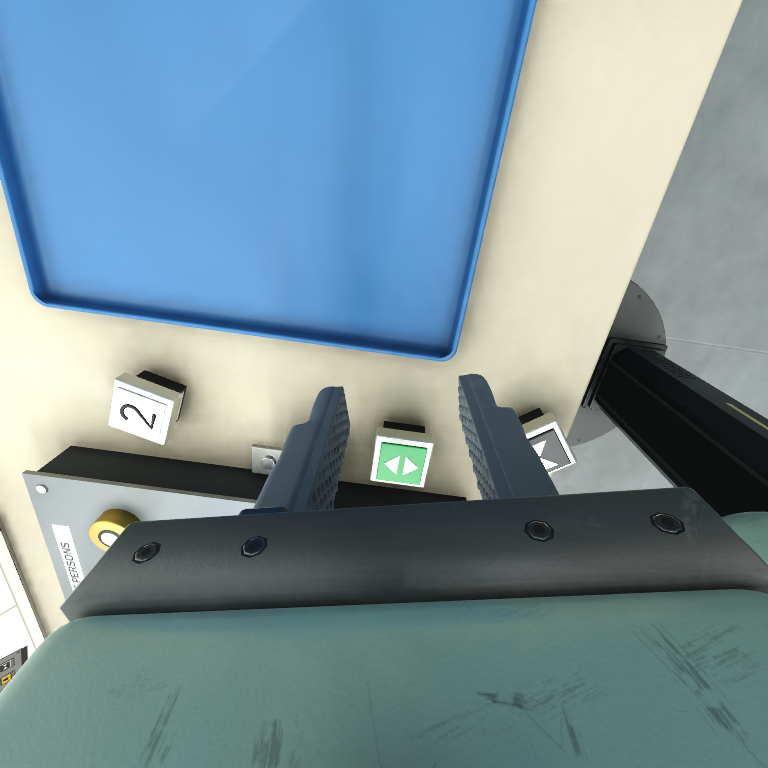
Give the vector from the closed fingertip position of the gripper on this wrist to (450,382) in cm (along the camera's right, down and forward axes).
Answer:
(3.2, -0.8, 7.1)

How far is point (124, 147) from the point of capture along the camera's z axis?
0.603 ft

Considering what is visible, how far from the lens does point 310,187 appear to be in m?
0.188

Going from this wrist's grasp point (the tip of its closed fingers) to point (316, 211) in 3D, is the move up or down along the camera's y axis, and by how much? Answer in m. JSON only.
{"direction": "up", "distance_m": 0.093}

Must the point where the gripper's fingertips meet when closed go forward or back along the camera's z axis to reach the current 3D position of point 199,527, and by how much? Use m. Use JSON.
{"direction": "back", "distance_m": 0.087}

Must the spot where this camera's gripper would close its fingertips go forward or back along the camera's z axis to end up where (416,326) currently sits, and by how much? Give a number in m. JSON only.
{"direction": "forward", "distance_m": 0.052}

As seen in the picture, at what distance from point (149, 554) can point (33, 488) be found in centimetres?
24.2

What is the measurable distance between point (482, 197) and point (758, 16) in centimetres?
108.1

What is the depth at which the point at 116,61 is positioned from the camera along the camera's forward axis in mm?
170

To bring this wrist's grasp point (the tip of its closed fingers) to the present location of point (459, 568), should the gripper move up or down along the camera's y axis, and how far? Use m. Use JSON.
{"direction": "down", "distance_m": 0.022}

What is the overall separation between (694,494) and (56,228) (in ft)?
0.915

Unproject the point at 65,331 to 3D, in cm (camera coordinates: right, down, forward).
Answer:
(-18.8, -3.1, 23.0)

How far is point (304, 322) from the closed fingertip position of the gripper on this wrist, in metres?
0.086

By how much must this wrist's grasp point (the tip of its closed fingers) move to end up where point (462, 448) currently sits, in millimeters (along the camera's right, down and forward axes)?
(44, 35, 91)

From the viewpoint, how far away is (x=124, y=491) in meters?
0.237

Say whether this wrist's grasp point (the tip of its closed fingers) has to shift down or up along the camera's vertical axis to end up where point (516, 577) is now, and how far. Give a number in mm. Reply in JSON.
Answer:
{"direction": "down", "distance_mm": 22}

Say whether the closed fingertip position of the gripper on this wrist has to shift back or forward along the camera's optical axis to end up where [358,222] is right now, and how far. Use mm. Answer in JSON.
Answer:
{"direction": "forward", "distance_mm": 30}

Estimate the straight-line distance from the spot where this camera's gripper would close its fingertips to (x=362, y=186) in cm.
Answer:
10.6

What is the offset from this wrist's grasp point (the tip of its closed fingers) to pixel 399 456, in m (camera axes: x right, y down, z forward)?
(0.001, 0.035, 0.062)

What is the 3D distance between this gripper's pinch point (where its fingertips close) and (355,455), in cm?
10.8
